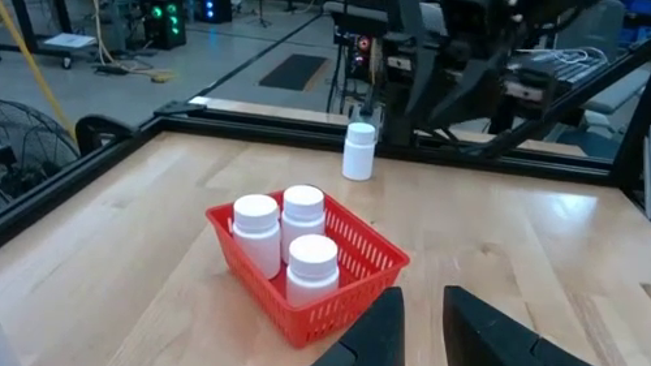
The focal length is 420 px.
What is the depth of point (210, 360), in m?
0.309
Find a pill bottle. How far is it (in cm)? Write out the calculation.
Pixel: (257, 235)
Endpoints: (233, 236), (280, 236)
Size in the image = 280 - 233 = 47 px
Real size ≈ 3.9 cm
Distance from the camera = focal length · real size / size in the image = 420 · 3.9 / 47 = 34.9 cm
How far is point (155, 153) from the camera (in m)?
0.584
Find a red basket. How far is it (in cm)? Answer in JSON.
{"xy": [367, 254], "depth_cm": 38.0}
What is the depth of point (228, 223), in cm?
37.3
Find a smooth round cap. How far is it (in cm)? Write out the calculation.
Pixel: (254, 207)
Endpoints: (235, 212), (277, 212)
Size in the image = 277 - 235 = 42 px
Real size ≈ 3.5 cm
Distance from the camera = focal length · real size / size in the image = 420 · 3.5 / 42 = 35.0 cm
